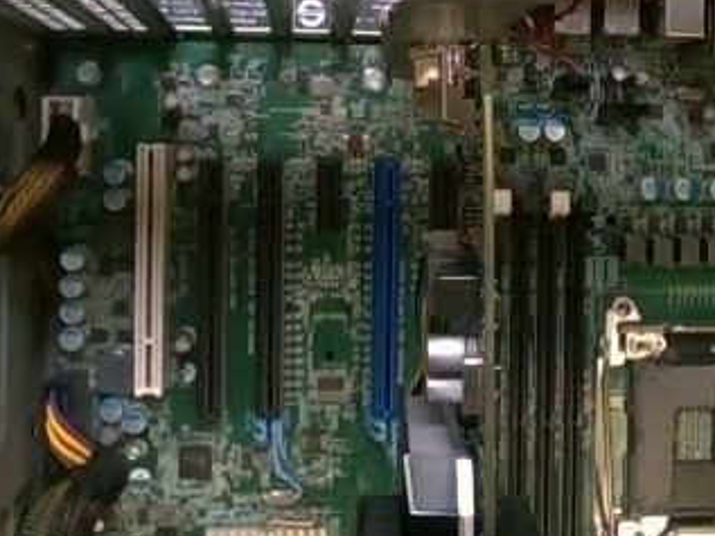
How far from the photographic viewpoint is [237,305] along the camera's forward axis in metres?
0.32

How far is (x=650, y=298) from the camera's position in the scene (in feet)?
1.07

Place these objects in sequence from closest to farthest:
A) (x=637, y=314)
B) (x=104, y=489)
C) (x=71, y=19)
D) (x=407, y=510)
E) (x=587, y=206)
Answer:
1. (x=407, y=510)
2. (x=104, y=489)
3. (x=71, y=19)
4. (x=587, y=206)
5. (x=637, y=314)

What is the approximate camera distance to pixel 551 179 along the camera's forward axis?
32.0cm

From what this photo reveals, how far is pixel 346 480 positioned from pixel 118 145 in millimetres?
144

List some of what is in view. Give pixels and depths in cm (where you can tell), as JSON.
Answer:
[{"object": "gpu", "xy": [483, 307]}, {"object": "white connector", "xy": [149, 269], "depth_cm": 30.6}, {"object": "bare CPU socket", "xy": [695, 420], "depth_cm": 33.2}]

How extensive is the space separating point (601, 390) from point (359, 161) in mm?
122

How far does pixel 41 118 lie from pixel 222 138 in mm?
64

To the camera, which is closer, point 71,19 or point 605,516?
point 71,19

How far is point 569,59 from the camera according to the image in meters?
0.32

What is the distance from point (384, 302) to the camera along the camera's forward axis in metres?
0.32

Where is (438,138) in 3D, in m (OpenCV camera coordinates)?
(0.029, -0.047, 0.318)

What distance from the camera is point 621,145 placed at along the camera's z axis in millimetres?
322

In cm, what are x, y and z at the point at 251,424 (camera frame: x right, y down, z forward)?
(-3.7, 5.4, 31.5)

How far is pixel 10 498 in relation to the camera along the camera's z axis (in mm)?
298

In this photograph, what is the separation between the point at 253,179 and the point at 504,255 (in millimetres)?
94

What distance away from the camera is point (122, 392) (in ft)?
1.03

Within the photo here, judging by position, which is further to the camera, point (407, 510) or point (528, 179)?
point (528, 179)
